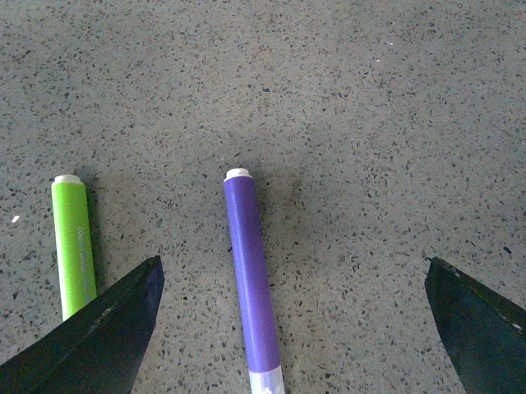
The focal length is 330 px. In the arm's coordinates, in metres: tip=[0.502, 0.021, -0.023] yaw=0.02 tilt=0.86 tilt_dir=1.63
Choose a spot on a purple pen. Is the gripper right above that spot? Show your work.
Purple pen: at (240, 188)
Going straight down, the gripper lands at: (283, 288)
Gap right in the picture ≈ -0.022 m
Gap up in the picture ≈ 0.046 m
Picture right, in the arm's axes = (cos(yaw), sin(yaw)) = (cos(0.02), sin(0.02)) = (1.000, 0.020)
Picture up, in the arm's axes = (-sin(yaw), cos(yaw)) = (-0.020, 1.000)
Move = gap right * picture right + gap up * picture up = -0.022 * (1.000, 0.020) + 0.046 * (-0.020, 1.000) = (-0.023, 0.046) m
New position = tip + move = (0.502, 0.021) + (-0.023, 0.046) = (0.479, 0.067) m
Distance to move = sqrt((-0.023)^2 + 0.046^2) = 0.051 m
Lined up (within 0.02 m)? 0.051 >= 0.02, so no
